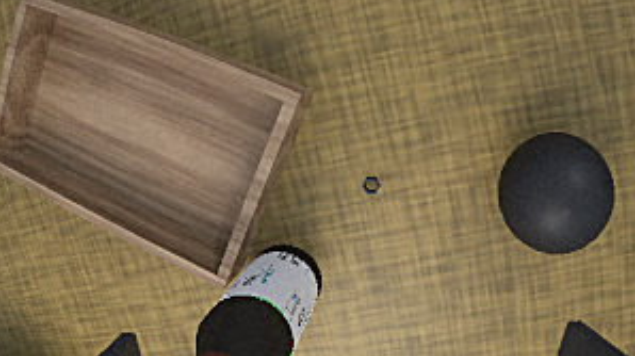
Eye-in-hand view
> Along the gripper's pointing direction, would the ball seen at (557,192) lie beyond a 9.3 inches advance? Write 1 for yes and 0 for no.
0
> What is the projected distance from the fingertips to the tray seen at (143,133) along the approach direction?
9.7 inches
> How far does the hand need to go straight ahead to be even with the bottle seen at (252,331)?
4.3 inches
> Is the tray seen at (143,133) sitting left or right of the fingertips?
left
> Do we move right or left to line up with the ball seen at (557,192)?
right
